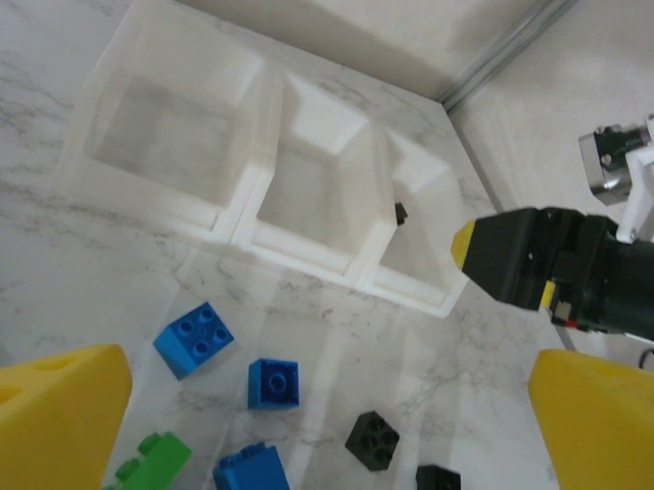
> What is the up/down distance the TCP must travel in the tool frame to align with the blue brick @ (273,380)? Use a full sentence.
To line the gripper up with the blue brick @ (273,380) in its own frame, it must move 0.156 m down.
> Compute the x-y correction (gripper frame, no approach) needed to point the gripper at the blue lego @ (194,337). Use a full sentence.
To center the blue lego @ (194,337) on the tool axis, the gripper moves 0.085 m left and 0.102 m down.
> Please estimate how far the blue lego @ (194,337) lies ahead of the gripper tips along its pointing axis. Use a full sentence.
To be level with the blue lego @ (194,337), the gripper must still advance 0.118 m.
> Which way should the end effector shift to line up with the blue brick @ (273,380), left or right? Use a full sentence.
In this image, the blue brick @ (273,380) sits on the gripper's left.
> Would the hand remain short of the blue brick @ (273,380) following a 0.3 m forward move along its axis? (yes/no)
no
